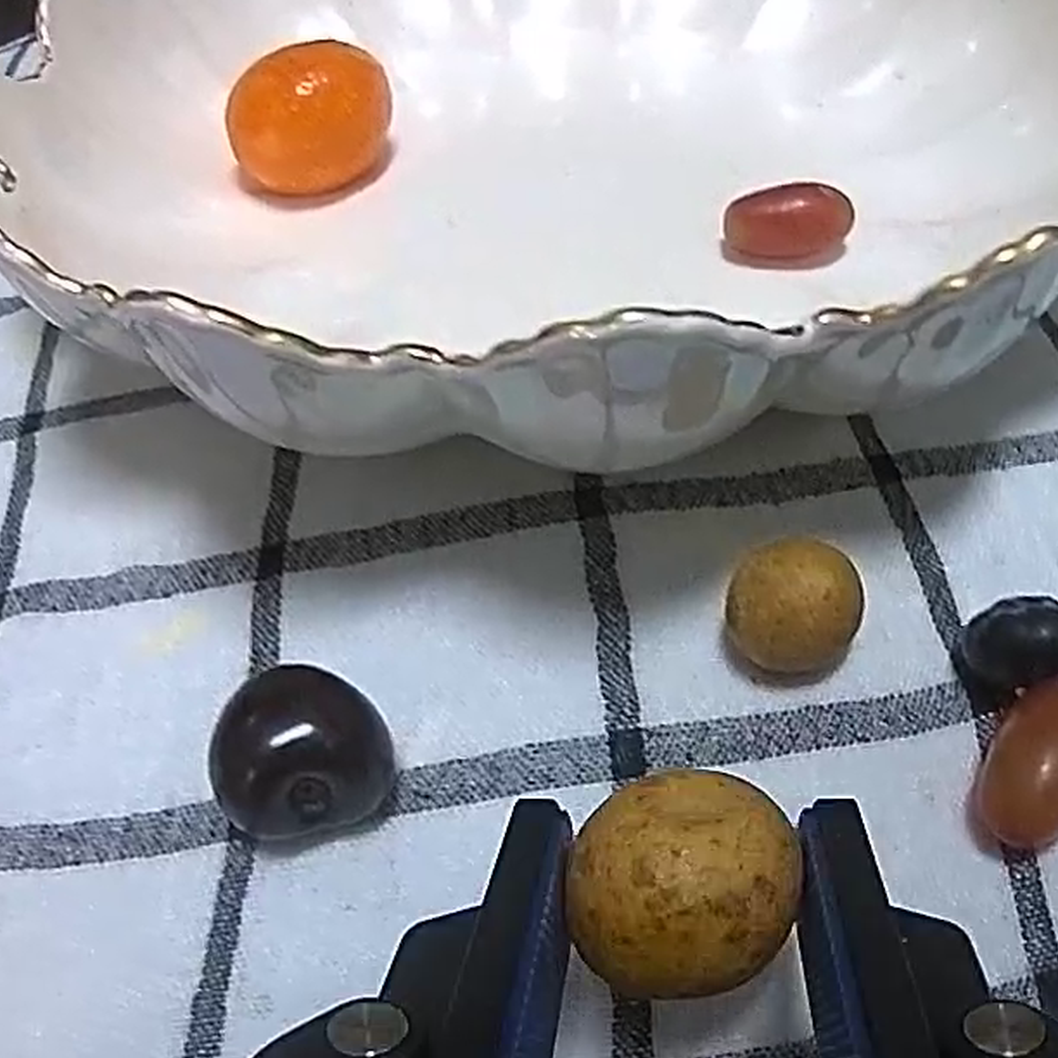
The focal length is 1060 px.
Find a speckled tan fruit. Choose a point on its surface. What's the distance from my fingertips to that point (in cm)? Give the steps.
Where the fingertips would meet: pixel (678, 837), depth ≈ 13.1 cm
Speckled tan fruit: pixel (680, 894), depth ≈ 10.5 cm
Ahead = object depth − fingertip depth = 10.5 − 13.1 = -2.6 cm
Right of the fingertips ≈ 0.0 cm
Down from the fingertips ≈ -0.1 cm
Straight-line distance = √(ahead² + right² + down²) = √((-2.6)² + 0.0² + (-0.1)²) = 2.6 cm
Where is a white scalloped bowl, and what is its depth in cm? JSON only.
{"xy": [612, 44], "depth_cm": 31.0}
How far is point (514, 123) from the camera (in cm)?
28.2
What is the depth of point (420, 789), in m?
0.162
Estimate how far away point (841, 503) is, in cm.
20.4
